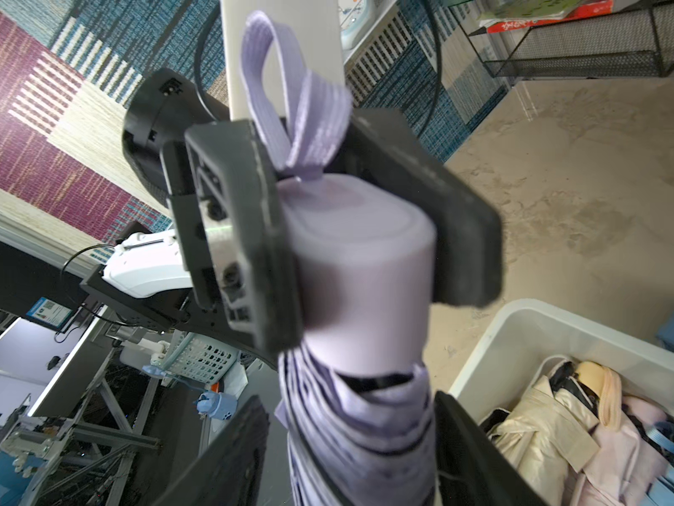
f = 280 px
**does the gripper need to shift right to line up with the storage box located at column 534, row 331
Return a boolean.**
True

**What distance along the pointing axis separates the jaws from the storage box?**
16.9cm

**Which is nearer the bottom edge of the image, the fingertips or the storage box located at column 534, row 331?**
The fingertips

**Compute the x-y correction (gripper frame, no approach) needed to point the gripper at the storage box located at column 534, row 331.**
19.2cm to the right, 11.4cm down

